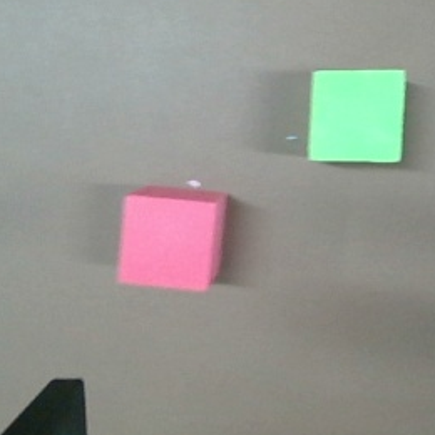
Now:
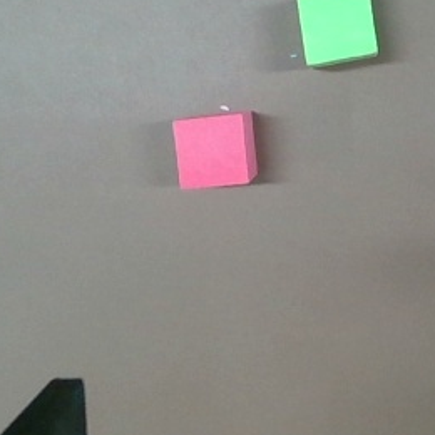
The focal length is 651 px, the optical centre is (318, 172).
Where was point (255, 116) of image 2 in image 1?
[230, 202]
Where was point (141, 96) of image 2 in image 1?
[94, 148]
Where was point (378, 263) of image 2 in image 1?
[345, 405]
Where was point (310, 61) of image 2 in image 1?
[314, 155]
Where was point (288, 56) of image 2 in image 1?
[285, 136]
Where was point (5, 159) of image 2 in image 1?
out of view
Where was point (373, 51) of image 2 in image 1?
[396, 158]
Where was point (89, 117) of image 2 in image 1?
[23, 161]
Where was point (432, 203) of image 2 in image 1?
[423, 345]
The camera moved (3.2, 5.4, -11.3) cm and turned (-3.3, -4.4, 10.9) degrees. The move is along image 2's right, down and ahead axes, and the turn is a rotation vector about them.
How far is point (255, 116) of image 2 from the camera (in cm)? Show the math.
Same point in image 1: (230, 202)
Lens distortion: small
Without the rotation = (230, 202) rotated by (3.3, 4.4, -10.9) degrees = (284, 176)
Disparity in y = 176 - 116 = 60 px
Pixels from centre = 176 - 172 = 4 px
Depth = (focal length * move down - pixels from centre * move ahead) / disparity = (651 * 5.4 - 4 * (-11.3)) / 60 = (3515.4 - (-45.2)) / 60 = 3560.6 / 60 = 59.3 cm
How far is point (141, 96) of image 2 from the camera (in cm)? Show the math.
Same point in image 1: (94, 148)
Lens distortion: small
Without the rotation = (94, 148) rotated by (3.3, 4.4, -10.9) degrees = (144, 149)
Disparity in y = 149 - 96 = 53 px
Pixels from centre = 149 - 172 = -23 px
Depth = (focal length * move down - pixels from centre * move ahead) / disparity = (651 * 5.4 - (-23) * (-11.3)) / 53 = (3515.4 - 259.9) / 53 = 3255.5 / 53 = 61.4 cm
